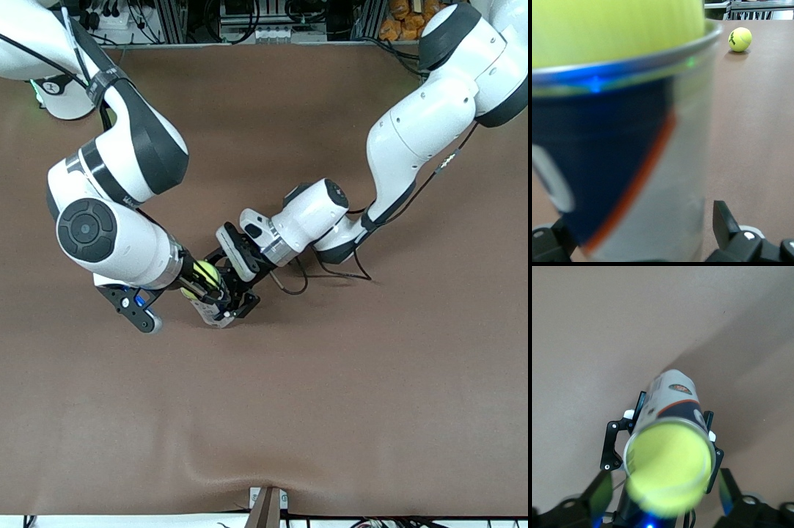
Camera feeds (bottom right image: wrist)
- What depth would a depth sensor at the camera report for the yellow tennis ball @ (668, 468), in millimetres? Format: JSON
- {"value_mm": 145}
- Less than 76mm from the camera: is that where the surface at (736, 489) is? Format: JSON
- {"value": false}
- Give me the depth of the surface at (780, 287). (Unit: millimetres) Format: JSON
- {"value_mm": 300}
